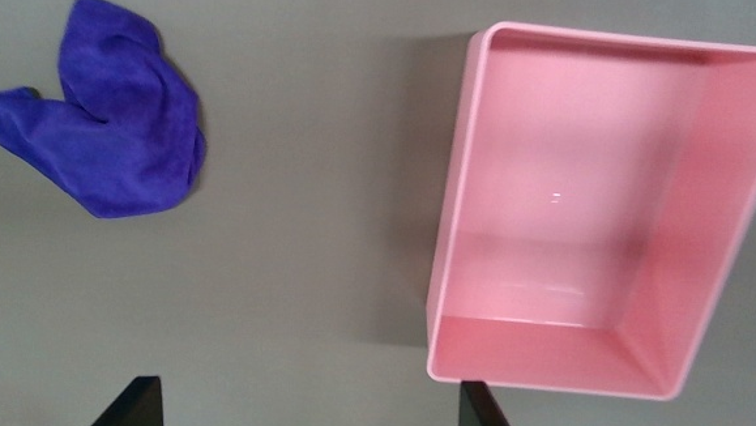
(1) In the gripper's frame, what is the left/right and up/down move toward the rectangular pink plastic bin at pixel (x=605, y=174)? (in meters)
Solution: Right 0.270 m / up 0.052 m
(2) Which direction, left or right, aligns the end effector with the cloth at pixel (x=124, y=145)?
Solution: Left
(3) Is the gripper going to be short of the cloth even after moving 0.7 m in the direction it points? (Y/N)
Solution: N
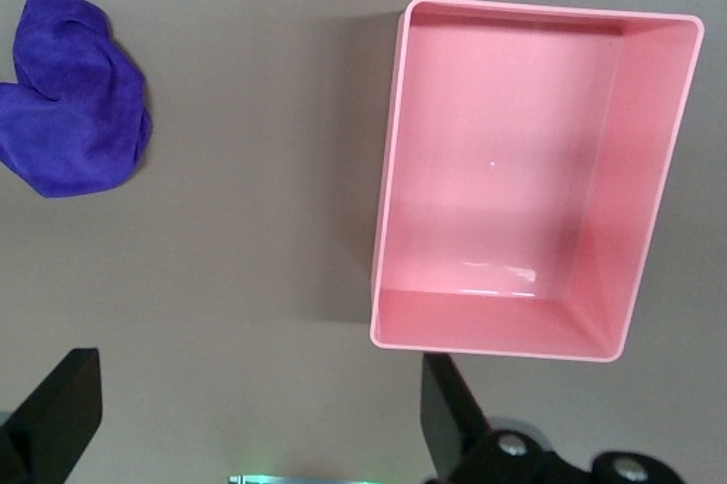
(4) In the gripper's frame, what is the left/right and up/down move toward the cloth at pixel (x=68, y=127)? (in meters)
Solution: Left 0.214 m / up 0.053 m
(5) Is the gripper going to be short of the cloth even after moving 0.27 m in the direction it points? (Y/N)
Solution: Y
